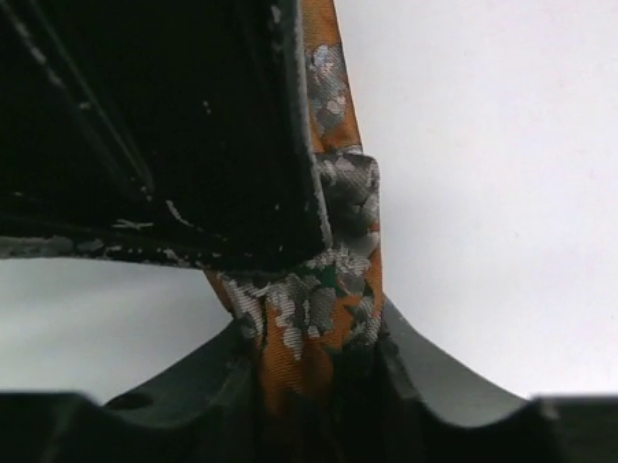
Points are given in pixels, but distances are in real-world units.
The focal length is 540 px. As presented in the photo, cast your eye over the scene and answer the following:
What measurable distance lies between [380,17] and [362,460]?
104 millimetres

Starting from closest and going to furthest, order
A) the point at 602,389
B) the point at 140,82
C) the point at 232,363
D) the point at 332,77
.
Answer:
the point at 140,82 → the point at 232,363 → the point at 332,77 → the point at 602,389

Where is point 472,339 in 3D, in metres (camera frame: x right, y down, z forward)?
(0.047, 0.031, 0.154)

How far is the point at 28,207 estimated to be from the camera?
0.220ft

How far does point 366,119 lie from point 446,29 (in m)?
0.029

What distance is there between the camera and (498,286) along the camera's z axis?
15.0 centimetres

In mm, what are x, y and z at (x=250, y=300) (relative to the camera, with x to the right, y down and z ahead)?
(-12, 14, 110)

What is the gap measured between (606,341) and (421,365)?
0.289ft

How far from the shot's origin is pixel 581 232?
14.4 centimetres

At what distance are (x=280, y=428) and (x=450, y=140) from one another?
0.269 ft

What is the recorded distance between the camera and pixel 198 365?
0.095m

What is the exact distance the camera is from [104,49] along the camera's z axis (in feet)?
0.193

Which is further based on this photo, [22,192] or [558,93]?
[558,93]

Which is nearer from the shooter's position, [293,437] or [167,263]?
[167,263]

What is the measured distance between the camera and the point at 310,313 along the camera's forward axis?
112 millimetres

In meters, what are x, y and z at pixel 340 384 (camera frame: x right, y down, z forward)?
(0.007, 0.032, 0.115)

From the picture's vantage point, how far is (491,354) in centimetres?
15.5

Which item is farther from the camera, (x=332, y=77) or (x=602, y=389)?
(x=602, y=389)

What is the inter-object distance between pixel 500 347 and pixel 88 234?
0.122 metres

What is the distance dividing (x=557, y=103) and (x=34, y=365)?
16.5 cm

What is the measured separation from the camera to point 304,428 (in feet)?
0.373

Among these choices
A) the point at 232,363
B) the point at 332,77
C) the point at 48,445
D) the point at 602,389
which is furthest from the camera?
the point at 602,389

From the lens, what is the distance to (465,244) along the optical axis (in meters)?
0.147
